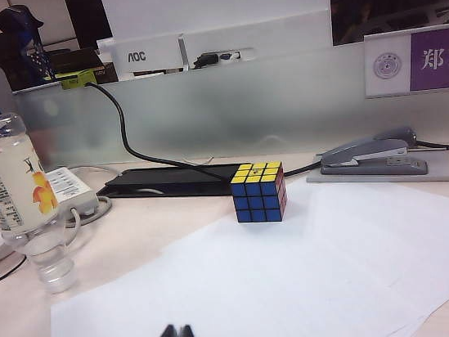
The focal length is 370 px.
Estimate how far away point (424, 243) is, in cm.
37.6
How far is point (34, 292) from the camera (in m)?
0.440
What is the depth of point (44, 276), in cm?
41.8
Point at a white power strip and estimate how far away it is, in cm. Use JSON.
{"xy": [74, 194], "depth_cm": 56.5}
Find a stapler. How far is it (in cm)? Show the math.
Location: (381, 154)
Edge pixels: (373, 136), (373, 174)
Apparent span = 174 - 136 = 38 px
Real span: about 5.2 cm
Distance = focal length * real span / apparent span = 370 * 5.2 / 38 = 50.6 cm
